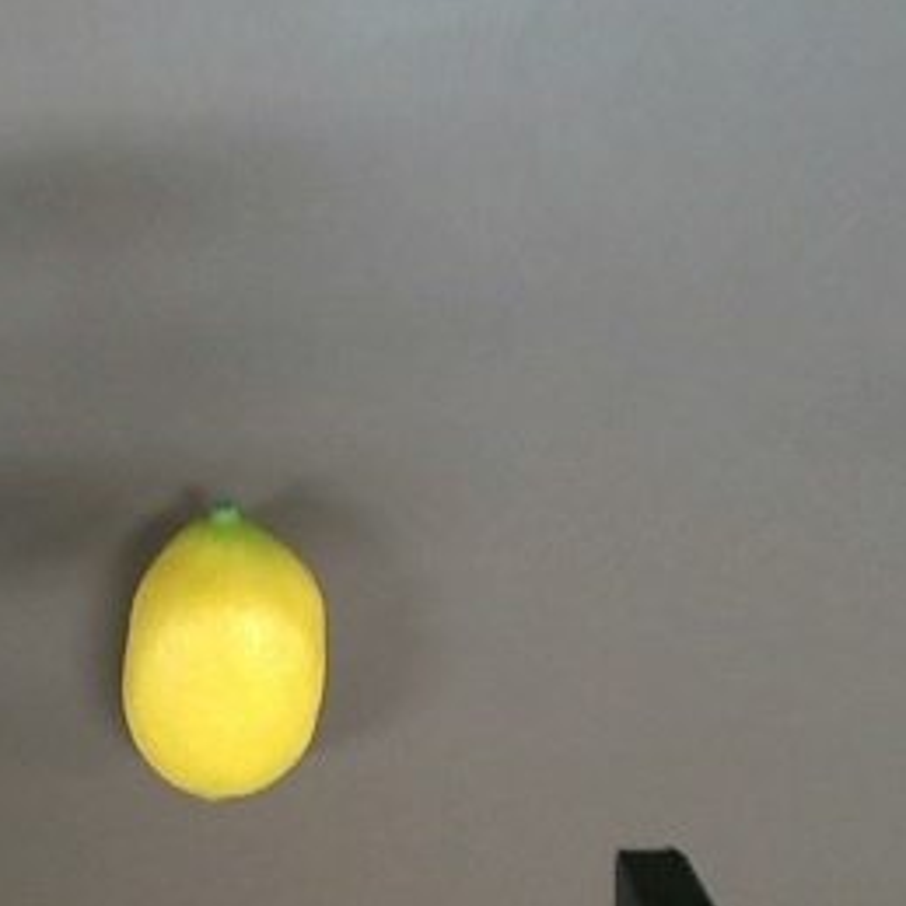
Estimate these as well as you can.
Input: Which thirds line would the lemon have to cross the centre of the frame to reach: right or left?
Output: Right.
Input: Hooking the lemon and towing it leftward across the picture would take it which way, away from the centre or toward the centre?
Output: Away from the centre.
